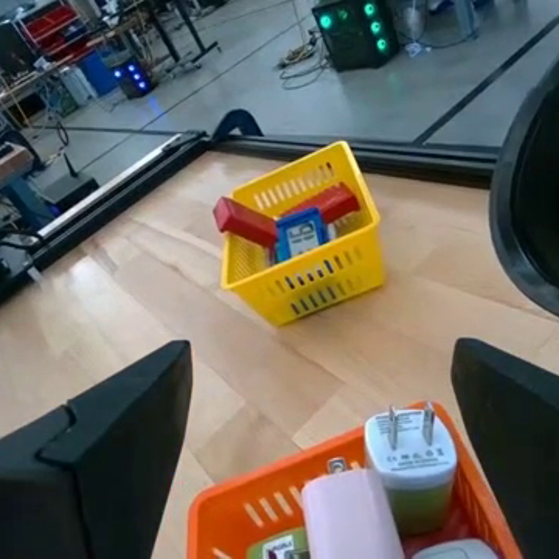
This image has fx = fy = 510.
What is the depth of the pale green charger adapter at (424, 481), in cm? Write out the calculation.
Real span: about 4.2 cm
Endpoints: (392, 410), (442, 522)
Span in pixels = sqrt((442 - 392)^2 + (522 - 410)^2) = 123 px
Distance = focal length * real span / span in pixels = 510 * 4.2 / 123 = 17.4 cm
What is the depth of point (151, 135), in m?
4.468
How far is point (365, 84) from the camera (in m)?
3.243
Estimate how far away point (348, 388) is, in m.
0.299
